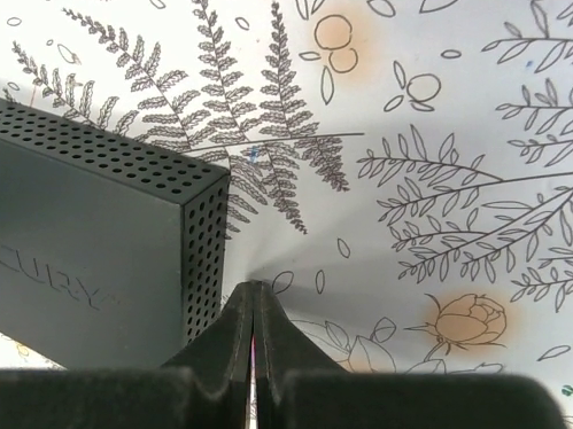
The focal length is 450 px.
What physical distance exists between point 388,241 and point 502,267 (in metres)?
0.028

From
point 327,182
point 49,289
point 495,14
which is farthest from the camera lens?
point 49,289

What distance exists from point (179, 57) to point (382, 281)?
0.085 meters

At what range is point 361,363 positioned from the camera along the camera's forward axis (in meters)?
0.147

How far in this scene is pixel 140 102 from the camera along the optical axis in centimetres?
13.6

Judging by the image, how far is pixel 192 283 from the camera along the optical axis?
136 mm

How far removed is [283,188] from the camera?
5.12 inches

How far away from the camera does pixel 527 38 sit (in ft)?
0.306

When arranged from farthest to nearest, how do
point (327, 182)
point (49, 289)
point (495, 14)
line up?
point (49, 289) > point (327, 182) > point (495, 14)

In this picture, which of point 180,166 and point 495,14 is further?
point 180,166

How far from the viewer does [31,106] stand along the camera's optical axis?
15.5 cm

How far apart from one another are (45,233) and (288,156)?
0.274 ft

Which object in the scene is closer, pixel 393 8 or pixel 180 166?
pixel 393 8

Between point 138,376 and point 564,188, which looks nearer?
point 138,376

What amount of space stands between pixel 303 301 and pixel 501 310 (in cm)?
5.7

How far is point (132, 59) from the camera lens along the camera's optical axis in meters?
0.131

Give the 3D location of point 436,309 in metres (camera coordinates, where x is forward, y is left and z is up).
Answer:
(0.128, -0.042, -0.027)

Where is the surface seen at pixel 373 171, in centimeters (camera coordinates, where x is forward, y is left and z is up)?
(11.7, -2.2, 1.1)

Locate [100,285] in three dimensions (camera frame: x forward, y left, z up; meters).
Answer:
(0.143, 0.061, -0.023)

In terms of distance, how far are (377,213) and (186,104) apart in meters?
0.062

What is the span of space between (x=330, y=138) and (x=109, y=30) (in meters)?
0.072

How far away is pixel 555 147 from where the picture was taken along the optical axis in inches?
3.92

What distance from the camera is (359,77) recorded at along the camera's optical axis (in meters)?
0.109
